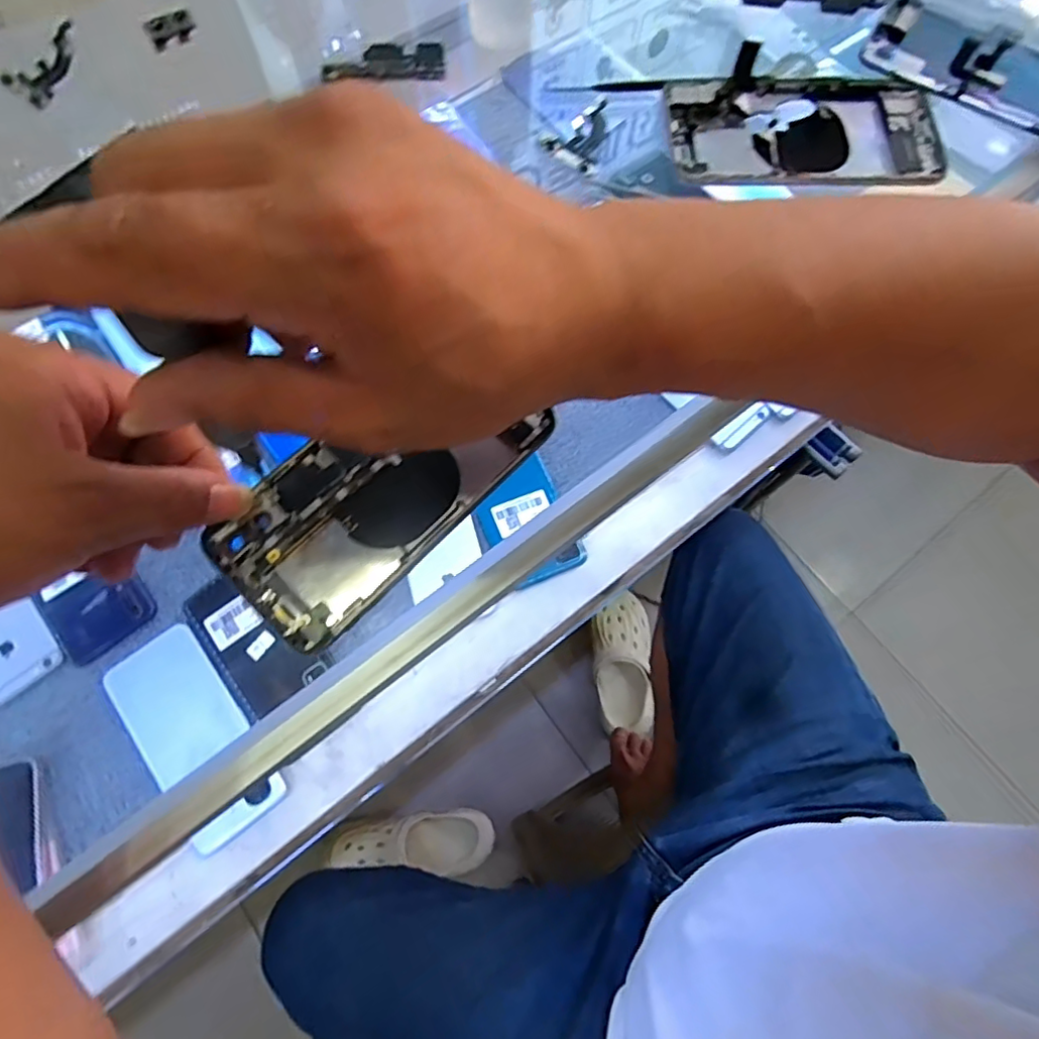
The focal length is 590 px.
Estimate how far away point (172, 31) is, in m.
0.326
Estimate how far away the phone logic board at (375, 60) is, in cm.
32.5
